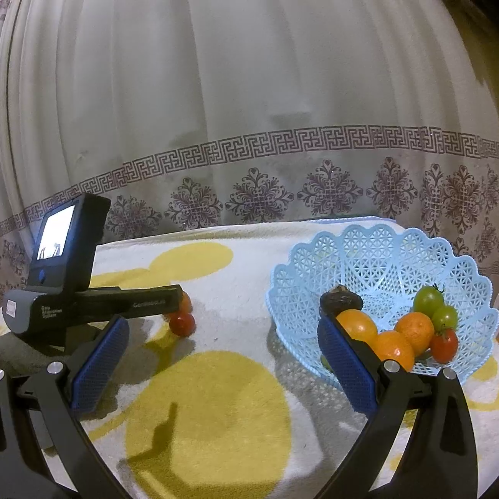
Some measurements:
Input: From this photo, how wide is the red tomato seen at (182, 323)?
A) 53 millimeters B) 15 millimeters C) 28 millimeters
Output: C
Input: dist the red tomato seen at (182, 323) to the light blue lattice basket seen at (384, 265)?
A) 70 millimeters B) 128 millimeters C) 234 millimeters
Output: C
